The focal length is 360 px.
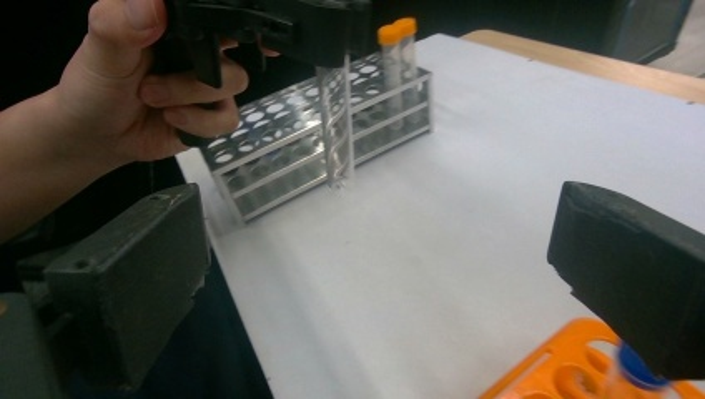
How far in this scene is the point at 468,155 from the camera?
0.381 m

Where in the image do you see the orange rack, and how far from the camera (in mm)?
(556, 376), 169 mm

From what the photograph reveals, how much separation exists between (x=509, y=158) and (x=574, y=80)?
189mm

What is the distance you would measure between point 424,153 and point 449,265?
15.0 cm

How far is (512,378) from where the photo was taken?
173mm

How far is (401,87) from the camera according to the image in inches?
14.49

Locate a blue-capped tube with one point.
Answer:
(640, 371)

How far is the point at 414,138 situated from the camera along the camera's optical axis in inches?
16.50

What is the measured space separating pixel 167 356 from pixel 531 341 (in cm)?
29.8

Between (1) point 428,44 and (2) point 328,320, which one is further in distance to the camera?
(1) point 428,44

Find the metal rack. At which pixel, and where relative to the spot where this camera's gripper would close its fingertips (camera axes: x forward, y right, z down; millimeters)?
[311, 137], offset (254, -49, -69)

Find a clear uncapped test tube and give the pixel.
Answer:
(338, 135)

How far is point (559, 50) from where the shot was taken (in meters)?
0.572

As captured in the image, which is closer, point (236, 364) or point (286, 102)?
point (236, 364)

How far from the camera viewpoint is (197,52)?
17.0 centimetres

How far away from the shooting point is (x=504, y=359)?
0.225 meters

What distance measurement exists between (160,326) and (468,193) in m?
0.308

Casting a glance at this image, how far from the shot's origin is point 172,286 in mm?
74

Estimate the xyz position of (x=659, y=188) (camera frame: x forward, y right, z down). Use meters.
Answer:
(0.304, 0.261, -0.009)

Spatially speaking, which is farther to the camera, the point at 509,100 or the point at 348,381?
the point at 509,100

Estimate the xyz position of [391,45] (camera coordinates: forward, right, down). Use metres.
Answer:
(0.344, 0.038, -0.147)
